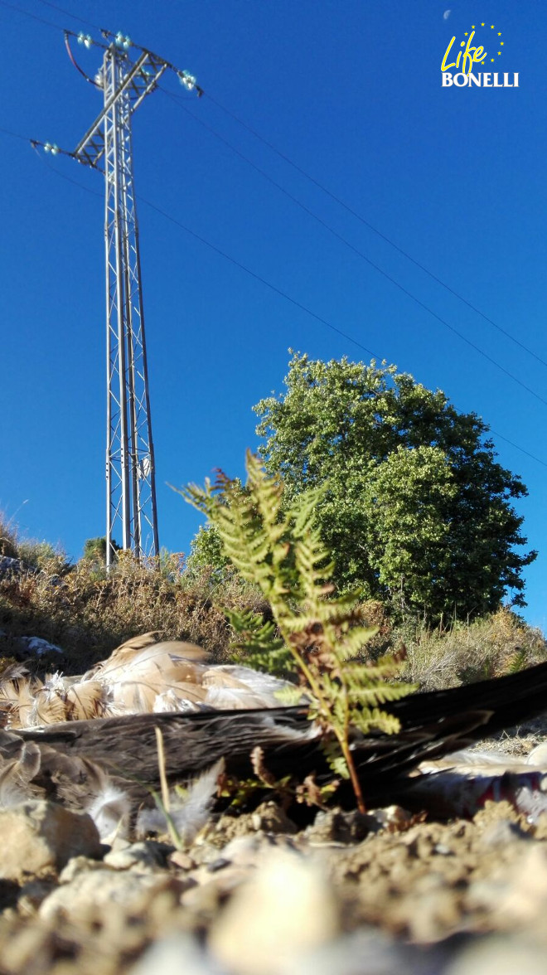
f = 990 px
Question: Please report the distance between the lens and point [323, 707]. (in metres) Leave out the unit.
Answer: 0.388

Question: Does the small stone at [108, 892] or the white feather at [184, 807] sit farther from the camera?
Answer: white feather

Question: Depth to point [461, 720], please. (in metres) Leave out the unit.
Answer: 0.413

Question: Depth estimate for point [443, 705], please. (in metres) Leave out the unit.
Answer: 0.422

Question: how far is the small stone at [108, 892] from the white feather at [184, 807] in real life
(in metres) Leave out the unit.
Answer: 0.129

